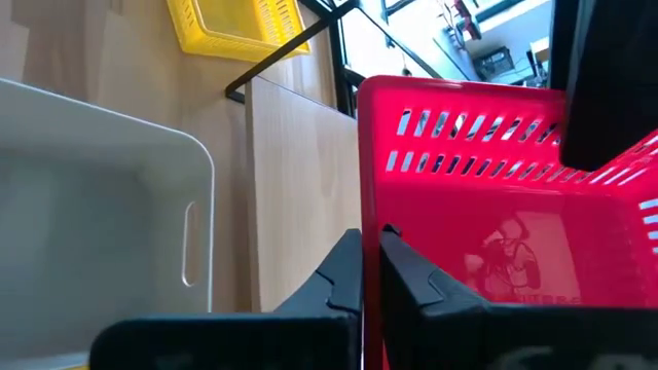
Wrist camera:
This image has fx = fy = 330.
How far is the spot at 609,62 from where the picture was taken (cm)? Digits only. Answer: 11.1
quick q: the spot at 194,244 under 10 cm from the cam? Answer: No.
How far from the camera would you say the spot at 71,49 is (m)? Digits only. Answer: 0.257
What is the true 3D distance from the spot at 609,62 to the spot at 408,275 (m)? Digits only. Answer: 0.105
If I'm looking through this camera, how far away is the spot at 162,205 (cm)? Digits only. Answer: 28.3
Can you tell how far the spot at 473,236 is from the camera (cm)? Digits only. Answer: 18.2
